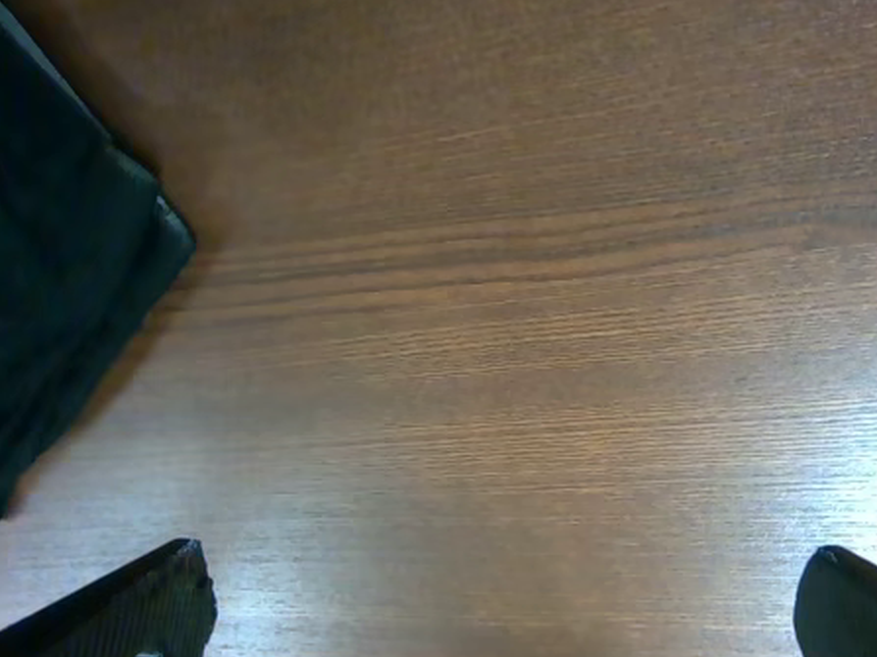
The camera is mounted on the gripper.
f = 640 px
1. What's the left-right separation from the fingertips to the dark garment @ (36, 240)?
Left by 24.7 centimetres.
2. How far in front of the end effector tip, along its axis, is the dark garment?
24.9 centimetres.
